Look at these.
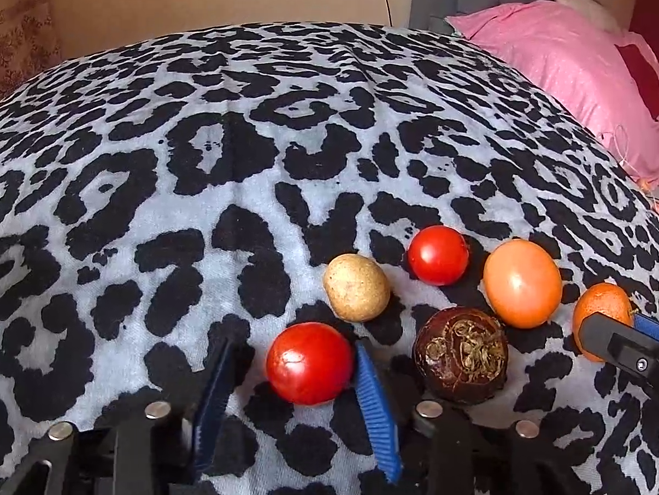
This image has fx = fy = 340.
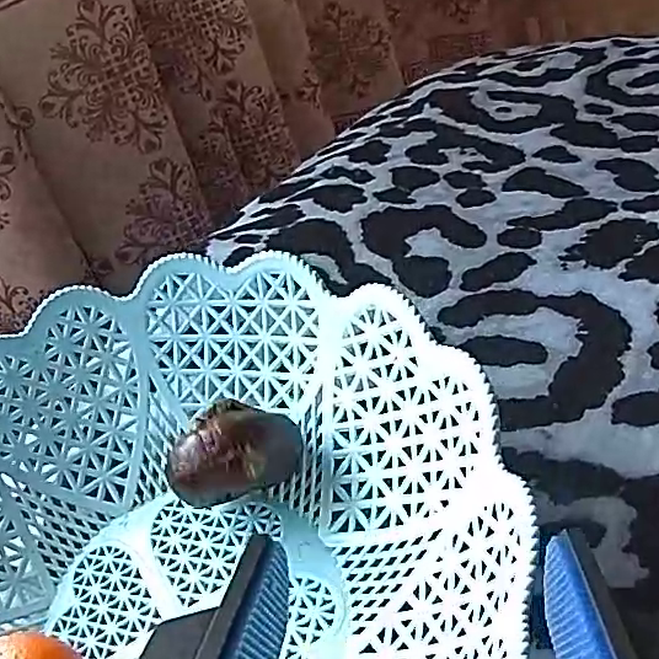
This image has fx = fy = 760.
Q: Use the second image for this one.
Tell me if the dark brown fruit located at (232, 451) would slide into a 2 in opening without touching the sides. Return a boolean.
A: true
